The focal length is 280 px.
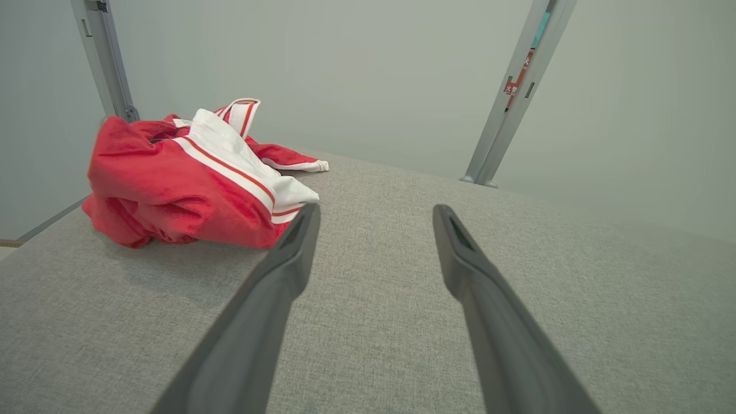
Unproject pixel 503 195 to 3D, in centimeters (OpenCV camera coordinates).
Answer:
(21.3, -0.6, 43.6)

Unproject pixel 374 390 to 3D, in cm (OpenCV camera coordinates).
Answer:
(0.5, 12.7, 18.4)

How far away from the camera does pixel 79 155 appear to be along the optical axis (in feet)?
2.013

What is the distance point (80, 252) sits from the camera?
0.234 meters

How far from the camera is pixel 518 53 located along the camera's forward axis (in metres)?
0.590

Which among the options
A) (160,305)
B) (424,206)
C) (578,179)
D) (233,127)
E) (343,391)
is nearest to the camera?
(343,391)

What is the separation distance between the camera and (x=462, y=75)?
0.627 metres

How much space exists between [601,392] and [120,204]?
1.292 ft

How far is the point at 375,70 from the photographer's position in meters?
0.646

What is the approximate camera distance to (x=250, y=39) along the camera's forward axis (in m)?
0.641

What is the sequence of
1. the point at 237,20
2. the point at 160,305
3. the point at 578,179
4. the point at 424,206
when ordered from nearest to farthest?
the point at 160,305, the point at 424,206, the point at 237,20, the point at 578,179

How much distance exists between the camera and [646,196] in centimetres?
72.0

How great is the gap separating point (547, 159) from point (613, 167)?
0.168 m

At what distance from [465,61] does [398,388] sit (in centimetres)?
63.7

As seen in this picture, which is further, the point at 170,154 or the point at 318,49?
the point at 318,49

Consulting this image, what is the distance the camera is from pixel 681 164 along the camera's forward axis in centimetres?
66.2

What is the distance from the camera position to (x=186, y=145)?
0.210 meters

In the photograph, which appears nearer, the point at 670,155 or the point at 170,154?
the point at 170,154

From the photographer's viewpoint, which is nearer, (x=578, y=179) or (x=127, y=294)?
(x=127, y=294)

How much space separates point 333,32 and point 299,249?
0.658 meters

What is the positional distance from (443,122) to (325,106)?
0.296m

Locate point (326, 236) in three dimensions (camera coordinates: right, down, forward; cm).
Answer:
(-4.2, 3.7, 28.7)

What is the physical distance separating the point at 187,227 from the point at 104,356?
10.5 cm
